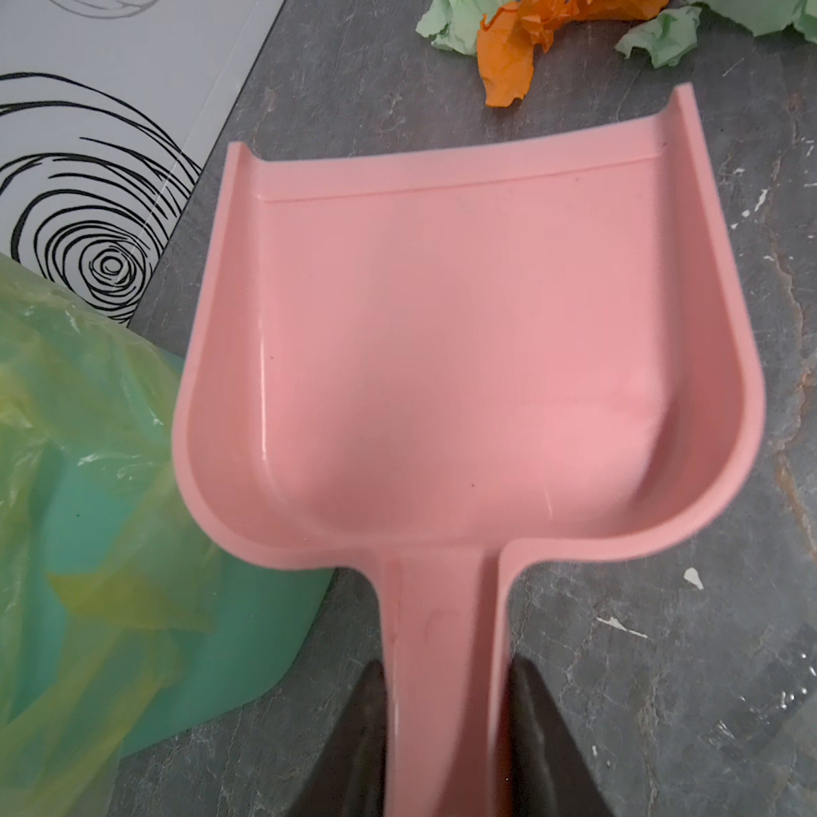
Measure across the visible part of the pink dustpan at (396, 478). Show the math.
Actual span ~ 12.6 cm
Edges: (188, 506), (761, 431)
Apparent span = sqrt((761 - 188)**2 + (506 - 431)**2) = 578 px
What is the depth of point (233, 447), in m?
0.129
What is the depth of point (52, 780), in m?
0.124
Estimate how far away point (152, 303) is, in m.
0.490
